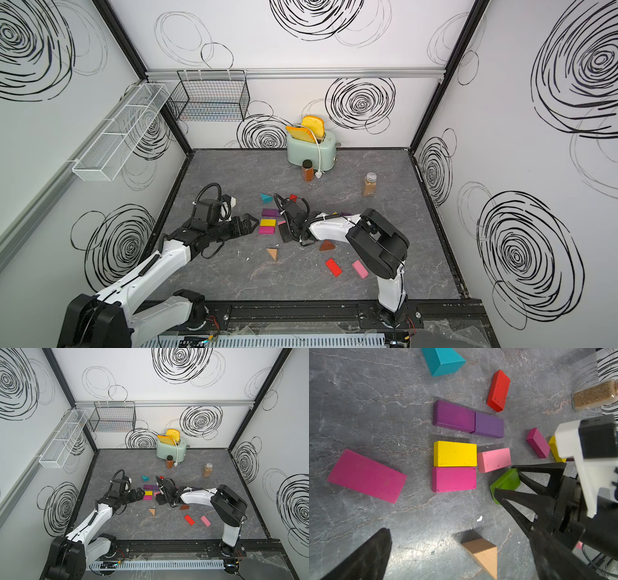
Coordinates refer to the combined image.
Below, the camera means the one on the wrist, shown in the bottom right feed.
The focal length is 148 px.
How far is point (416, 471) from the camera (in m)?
0.18
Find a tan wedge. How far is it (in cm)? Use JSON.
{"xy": [483, 554], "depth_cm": 18.5}
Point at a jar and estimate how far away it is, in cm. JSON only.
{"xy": [597, 394], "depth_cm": 38.6}
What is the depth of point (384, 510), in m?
0.16
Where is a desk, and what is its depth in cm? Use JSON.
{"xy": [319, 385], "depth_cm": 13.6}
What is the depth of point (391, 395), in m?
0.17
